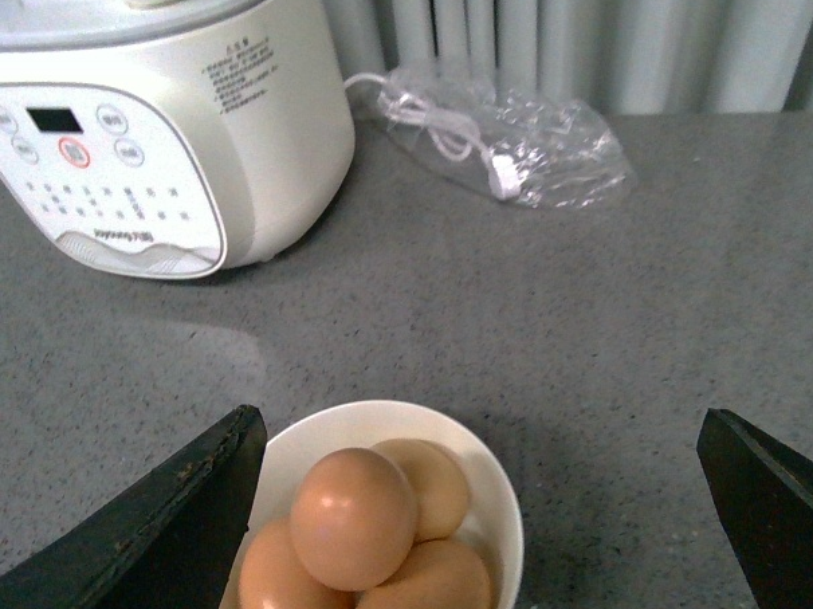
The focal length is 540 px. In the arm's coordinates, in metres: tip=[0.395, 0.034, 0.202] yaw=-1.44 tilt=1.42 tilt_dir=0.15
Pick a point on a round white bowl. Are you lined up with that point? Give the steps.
Round white bowl: pixel (490, 527)
Where the gripper would land if lowered straight down: below the image
Gap right in the image ≈ 0.000 m
Gap up in the image ≈ 0.043 m
Image right, in the arm's axes = (cos(yaw), sin(yaw)) = (cos(-1.44), sin(-1.44)) = (0.130, -0.991)
Image up, in the arm's axes = (-sin(yaw), cos(yaw)) = (0.991, 0.130)
Move = gap right · image right + gap up · image up = 0.000 · (0.130, -0.991) + 0.043 · (0.991, 0.130) = (0.043, 0.006) m
New position = tip + move = (0.395, 0.034) + (0.043, 0.006) = (0.438, 0.040) m
Length of the move = √(0.043² + 0.006²) = 0.043 m
Lined up (within 0.02 m)? 0.043 ≥ 0.02, so no
